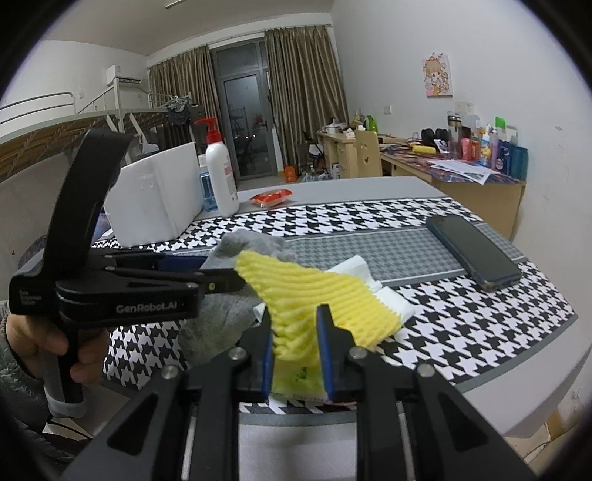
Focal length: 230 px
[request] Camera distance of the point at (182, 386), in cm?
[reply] 6
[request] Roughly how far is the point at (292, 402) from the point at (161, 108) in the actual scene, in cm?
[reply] 314
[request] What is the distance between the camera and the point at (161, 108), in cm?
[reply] 201
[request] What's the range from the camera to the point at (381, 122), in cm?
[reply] 203
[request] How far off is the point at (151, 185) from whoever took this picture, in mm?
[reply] 314
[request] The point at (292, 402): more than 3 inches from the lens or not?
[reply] yes
